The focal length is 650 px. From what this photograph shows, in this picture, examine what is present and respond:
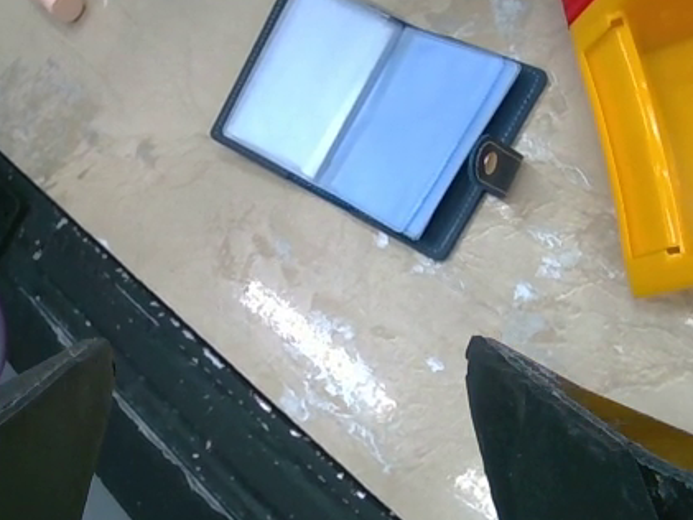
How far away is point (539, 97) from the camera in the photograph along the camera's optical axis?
0.318 metres

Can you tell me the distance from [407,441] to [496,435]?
0.197 m

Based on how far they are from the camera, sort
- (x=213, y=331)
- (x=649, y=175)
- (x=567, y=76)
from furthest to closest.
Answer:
(x=213, y=331) > (x=567, y=76) > (x=649, y=175)

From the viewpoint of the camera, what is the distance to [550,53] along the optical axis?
31.9 cm

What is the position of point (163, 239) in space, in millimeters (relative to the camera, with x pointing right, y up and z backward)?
(-117, 13, -406)

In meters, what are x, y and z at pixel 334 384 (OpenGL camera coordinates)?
(-0.006, -0.065, -0.339)

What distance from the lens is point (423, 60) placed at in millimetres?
335

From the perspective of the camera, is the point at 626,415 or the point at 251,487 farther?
the point at 251,487

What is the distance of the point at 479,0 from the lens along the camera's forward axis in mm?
339

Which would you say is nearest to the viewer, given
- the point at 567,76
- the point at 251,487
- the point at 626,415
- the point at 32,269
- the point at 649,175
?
the point at 626,415

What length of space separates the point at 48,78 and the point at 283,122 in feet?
0.798

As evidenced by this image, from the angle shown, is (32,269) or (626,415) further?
(32,269)

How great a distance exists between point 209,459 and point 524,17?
0.287 m

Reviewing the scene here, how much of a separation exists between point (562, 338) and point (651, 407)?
44 mm

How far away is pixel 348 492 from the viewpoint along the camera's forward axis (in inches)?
12.75

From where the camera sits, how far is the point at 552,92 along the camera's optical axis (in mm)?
316

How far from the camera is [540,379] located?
115 mm

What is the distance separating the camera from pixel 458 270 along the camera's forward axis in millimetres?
321

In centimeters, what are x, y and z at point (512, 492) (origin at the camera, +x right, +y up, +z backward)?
(3.0, -4.2, -11.9)

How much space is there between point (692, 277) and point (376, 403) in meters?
0.157

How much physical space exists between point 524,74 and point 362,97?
0.082m

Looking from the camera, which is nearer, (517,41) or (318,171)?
(517,41)

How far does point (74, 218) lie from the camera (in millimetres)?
446
